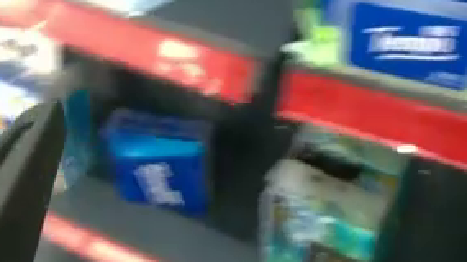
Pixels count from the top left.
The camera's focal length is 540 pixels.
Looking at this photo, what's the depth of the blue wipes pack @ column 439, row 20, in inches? 14.9 in
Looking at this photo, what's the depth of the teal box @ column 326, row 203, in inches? 24.4 in
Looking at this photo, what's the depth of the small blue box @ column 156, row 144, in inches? 31.8 in
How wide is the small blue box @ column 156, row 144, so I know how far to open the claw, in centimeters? 15.7 cm
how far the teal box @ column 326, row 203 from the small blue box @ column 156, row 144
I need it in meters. 0.298 m
